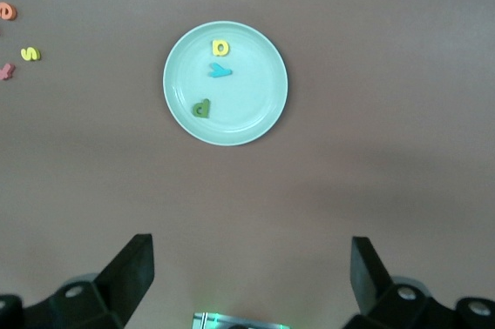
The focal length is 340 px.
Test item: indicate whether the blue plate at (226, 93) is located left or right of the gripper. Left
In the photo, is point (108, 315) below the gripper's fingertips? Yes
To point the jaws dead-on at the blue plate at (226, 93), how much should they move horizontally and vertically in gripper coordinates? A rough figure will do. 7 centimetres to the left, 6 centimetres up
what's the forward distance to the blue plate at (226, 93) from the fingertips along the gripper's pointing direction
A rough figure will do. Approx. 41 centimetres
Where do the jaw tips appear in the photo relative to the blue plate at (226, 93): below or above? Below
